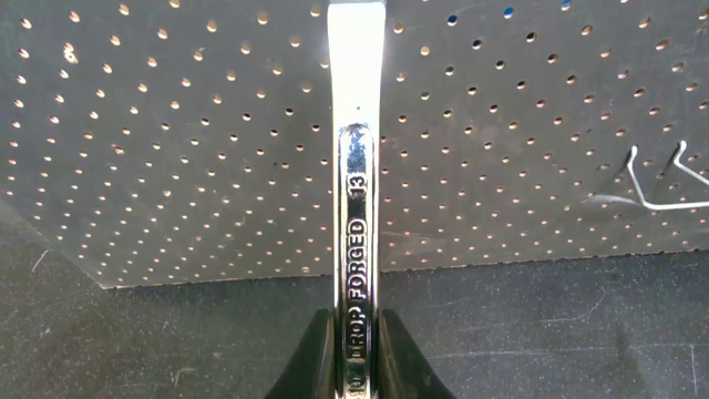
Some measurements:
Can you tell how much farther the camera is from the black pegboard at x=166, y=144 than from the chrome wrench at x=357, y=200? 5.5 inches behind.
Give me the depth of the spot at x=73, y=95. Around 8.0 inches.
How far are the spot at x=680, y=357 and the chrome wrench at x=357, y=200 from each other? Just about 12.2 inches.
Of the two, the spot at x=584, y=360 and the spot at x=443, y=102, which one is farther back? The spot at x=584, y=360, it's more distant.
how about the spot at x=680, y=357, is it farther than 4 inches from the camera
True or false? True
